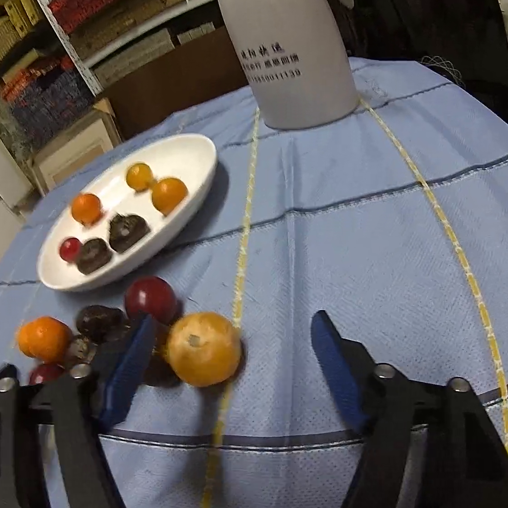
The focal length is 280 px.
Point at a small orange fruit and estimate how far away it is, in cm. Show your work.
Location: (170, 191)
Opposite edges: (154, 206), (180, 179)
Size in the image = √((180 − 154)² + (206 − 179)²) = 37 px
Physical size ≈ 3.6 cm
Depth = focal length × physical size ÷ size in the image = 280 × 3.6 ÷ 37 = 27.2 cm
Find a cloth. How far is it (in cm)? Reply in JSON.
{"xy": [347, 236], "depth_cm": 18.6}
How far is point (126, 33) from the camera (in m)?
0.846
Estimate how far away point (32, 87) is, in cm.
103.8
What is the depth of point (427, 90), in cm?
25.9
